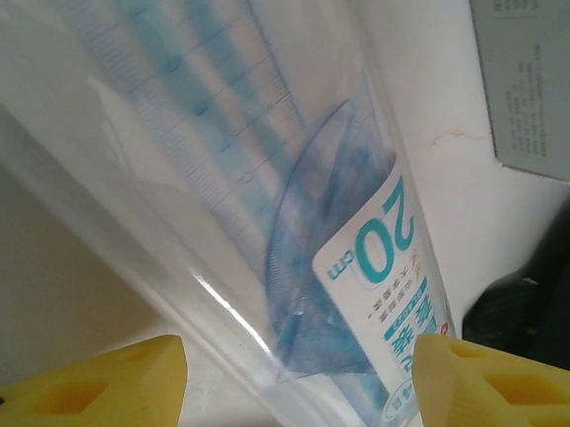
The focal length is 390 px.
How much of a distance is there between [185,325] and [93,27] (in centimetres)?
6.9

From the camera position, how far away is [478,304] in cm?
19.9

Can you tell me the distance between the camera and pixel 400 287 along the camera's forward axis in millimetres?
135

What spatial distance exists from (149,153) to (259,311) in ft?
0.175

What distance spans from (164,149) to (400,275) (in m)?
0.090

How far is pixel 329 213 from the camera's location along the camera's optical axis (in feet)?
0.354

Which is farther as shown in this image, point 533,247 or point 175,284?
point 533,247

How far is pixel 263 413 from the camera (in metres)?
0.128

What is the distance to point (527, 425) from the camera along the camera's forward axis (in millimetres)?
55

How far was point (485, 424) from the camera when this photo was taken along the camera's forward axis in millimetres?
60

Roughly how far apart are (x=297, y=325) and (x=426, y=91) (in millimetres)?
83

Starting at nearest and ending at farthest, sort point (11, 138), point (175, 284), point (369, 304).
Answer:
point (11, 138) → point (175, 284) → point (369, 304)

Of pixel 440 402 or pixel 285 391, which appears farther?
pixel 285 391

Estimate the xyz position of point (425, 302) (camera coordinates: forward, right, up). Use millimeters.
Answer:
(152, 56, -35)

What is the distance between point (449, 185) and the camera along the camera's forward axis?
0.146 metres

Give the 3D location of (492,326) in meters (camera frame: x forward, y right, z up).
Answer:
(0.206, 0.112, -0.061)

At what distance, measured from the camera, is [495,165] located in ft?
0.530
